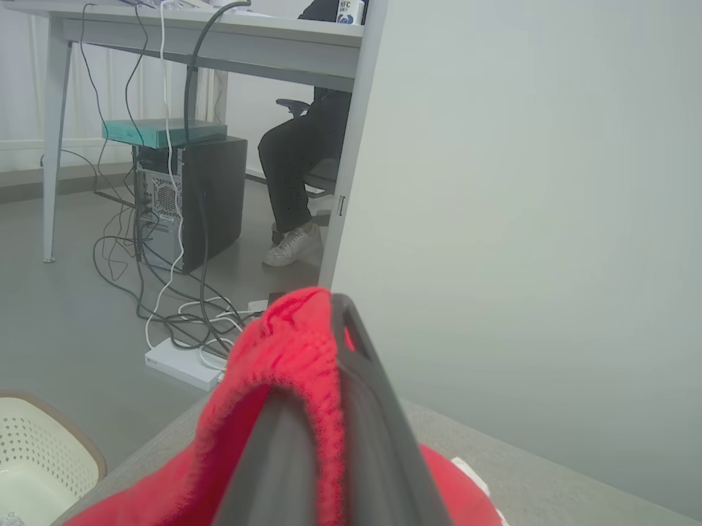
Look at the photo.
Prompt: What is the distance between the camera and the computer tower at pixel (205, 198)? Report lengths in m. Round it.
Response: 1.29 m.

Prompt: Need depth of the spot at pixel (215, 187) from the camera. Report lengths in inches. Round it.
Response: 53 in.

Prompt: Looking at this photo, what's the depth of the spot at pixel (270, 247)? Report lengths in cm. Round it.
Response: 173 cm.

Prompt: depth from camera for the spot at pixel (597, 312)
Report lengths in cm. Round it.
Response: 52 cm.

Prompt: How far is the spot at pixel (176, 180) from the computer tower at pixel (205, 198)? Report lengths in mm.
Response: 168 mm.

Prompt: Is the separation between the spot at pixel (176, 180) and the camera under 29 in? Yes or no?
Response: No.

